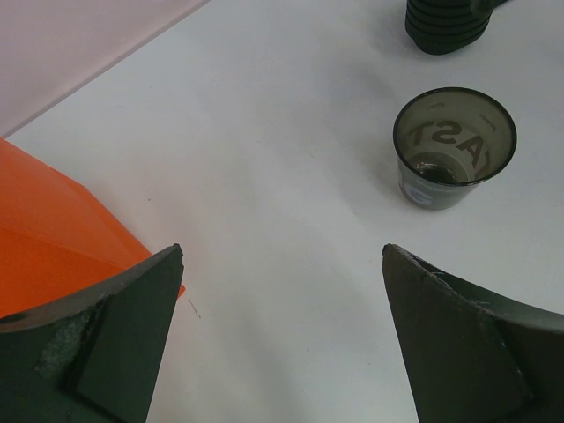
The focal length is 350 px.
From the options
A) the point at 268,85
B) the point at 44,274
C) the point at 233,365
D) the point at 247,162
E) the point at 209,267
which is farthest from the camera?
the point at 268,85

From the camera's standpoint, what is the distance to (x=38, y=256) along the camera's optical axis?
7.69 inches

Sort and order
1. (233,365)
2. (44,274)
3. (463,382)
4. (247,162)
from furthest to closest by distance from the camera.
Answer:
(247,162)
(233,365)
(44,274)
(463,382)

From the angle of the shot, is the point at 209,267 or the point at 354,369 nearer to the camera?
the point at 354,369

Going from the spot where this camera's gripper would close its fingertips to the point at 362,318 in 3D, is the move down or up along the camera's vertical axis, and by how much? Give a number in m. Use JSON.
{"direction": "down", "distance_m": 0.078}

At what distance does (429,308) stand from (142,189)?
383 millimetres

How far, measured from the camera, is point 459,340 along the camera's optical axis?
85 mm

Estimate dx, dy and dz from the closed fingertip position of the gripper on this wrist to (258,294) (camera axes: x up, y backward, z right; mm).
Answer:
(-62, -192, -24)

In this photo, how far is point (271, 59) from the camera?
1.465 ft

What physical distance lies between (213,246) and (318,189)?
5.04 inches

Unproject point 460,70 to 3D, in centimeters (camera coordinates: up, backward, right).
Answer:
(16.3, -38.6, 19.9)

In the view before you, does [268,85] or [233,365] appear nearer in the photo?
[233,365]

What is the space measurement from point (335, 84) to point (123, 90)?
0.296 metres

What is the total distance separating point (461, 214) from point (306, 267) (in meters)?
0.158

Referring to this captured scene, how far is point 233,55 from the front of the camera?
462 millimetres

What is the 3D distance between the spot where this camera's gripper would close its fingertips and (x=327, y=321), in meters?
0.193

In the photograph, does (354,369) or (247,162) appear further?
(247,162)

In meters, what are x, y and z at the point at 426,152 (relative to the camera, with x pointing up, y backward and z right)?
(0.060, -0.335, 0.138)

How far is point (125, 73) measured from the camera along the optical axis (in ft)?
1.615

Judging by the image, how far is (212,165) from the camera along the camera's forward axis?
1.333 ft

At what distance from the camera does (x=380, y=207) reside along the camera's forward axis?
0.349 metres

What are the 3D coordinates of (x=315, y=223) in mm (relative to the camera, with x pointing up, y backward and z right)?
(-9, -356, 31)

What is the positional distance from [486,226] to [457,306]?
278 millimetres

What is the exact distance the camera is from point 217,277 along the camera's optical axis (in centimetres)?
35.6

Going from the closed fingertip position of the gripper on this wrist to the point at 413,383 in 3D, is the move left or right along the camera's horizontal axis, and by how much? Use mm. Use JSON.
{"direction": "right", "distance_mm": 46}

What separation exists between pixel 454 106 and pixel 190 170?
0.285 metres

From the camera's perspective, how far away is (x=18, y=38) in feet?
1.456
